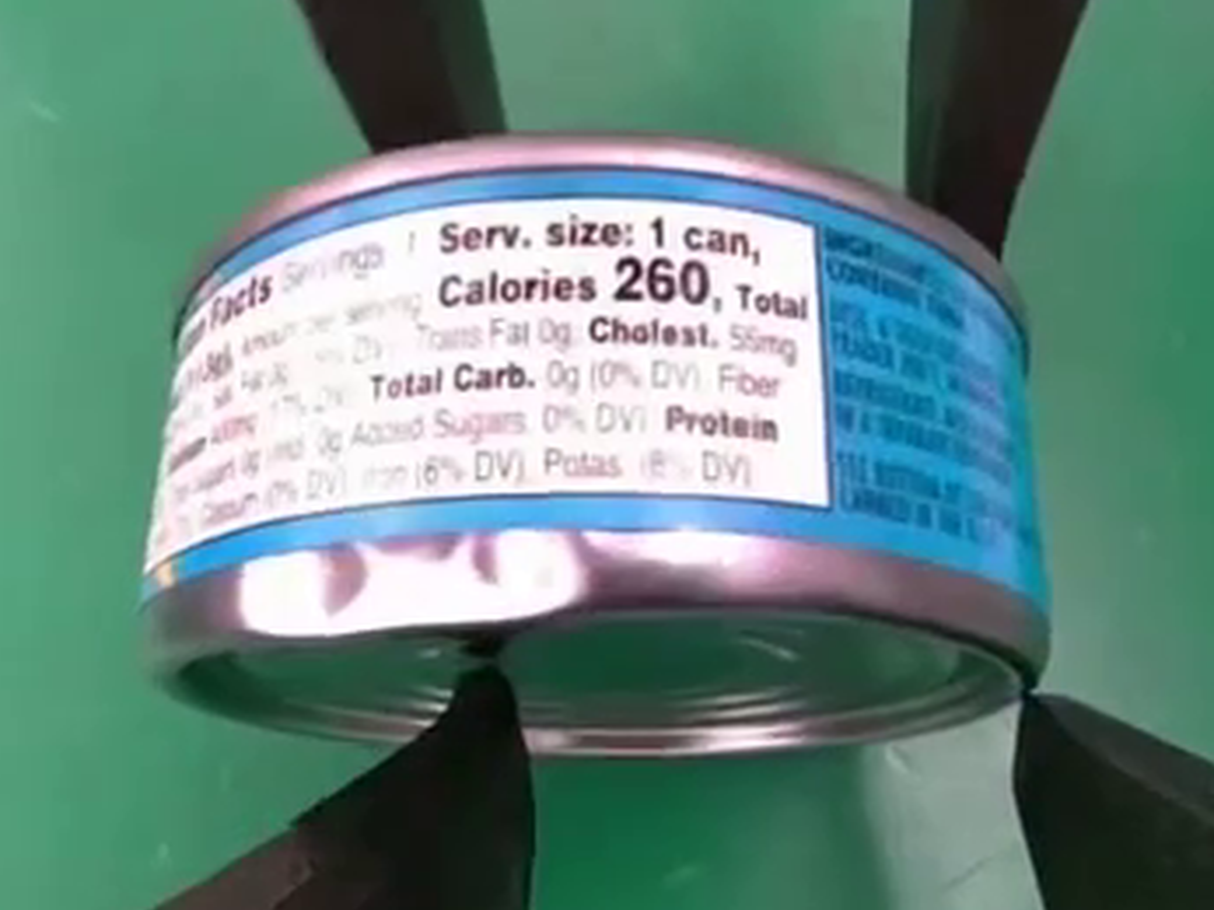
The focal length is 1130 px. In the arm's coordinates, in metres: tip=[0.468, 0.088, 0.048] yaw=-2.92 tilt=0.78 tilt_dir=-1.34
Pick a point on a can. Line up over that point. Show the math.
Can: at (596, 425)
Going straight down, the gripper lands at: (782, 732)
Gap right in the image: about -0.015 m
Gap up in the image: about 0.011 m
Image right, in the arm's axes = (cos(yaw), sin(yaw)) = (cos(-2.92), sin(-2.92)) = (-0.976, -0.220)
Image up, in the arm's axes = (-sin(yaw), cos(yaw)) = (0.220, -0.976)
Move = gap right * image right + gap up * image up = -0.015 * (-0.976, -0.220) + 0.011 * (0.220, -0.976) = (0.017, -0.007) m
New position = tip + move = (0.468, 0.088) + (0.017, -0.007) = (0.485, 0.081) m
Length of the move = sqrt(0.017^2 + (-0.007)^2) = 0.018 m
Already lined up (within 0.02 m)? 0.018 < 0.02, so yes
